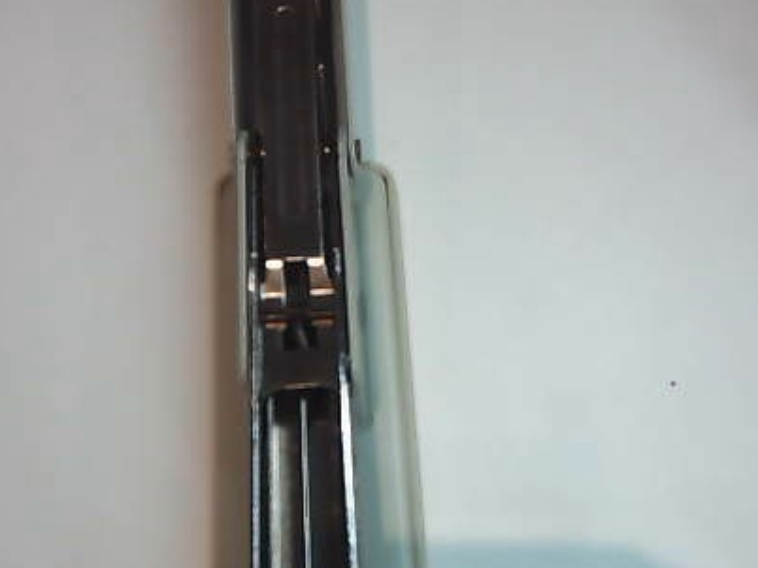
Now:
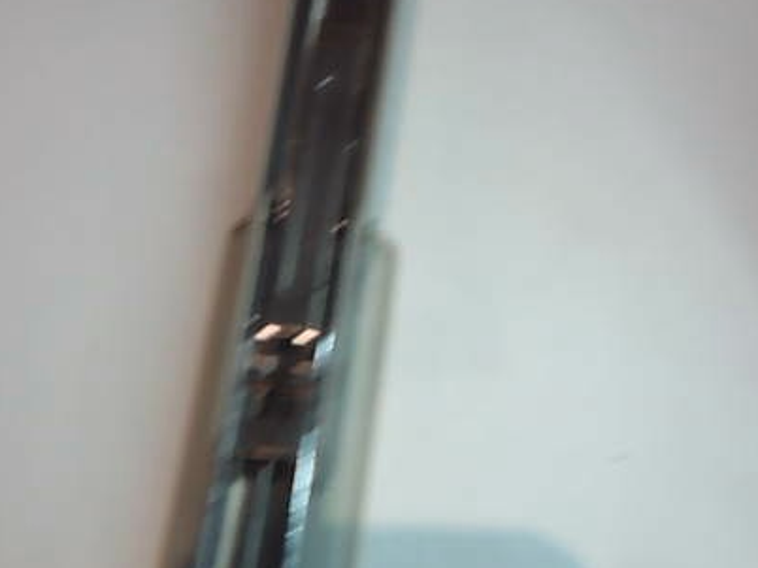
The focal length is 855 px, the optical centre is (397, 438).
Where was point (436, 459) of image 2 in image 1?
[473, 397]
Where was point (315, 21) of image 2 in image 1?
out of view
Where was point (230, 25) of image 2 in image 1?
out of view
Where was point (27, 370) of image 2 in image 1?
[39, 338]
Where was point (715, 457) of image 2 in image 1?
out of view
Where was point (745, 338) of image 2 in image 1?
out of view
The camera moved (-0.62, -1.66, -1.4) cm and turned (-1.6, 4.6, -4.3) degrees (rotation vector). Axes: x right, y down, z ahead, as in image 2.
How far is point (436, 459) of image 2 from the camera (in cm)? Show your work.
Match in image 1: (473, 397)
Lens distortion: small
Without the rotation = (473, 397) rotated by (1.6, -4.6, 4.3) degrees = (408, 376)
Shift in y = 376 - 459 = -83 px
Pixels from centre = 376 - 438 = -62 px
Depth = (focal length · move down - pixels from centre · move ahead) / shift = (855 · (-1.66) - (-62) · (-1.4)) / (-83) = (-1419.3 - 86.8) / (-83) = -1506.1 / (-83) = 18.1 cm
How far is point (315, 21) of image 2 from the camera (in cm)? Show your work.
Match in image 1: out of view, so can't triangulate
Depth by eye ≈ 17.1 cm
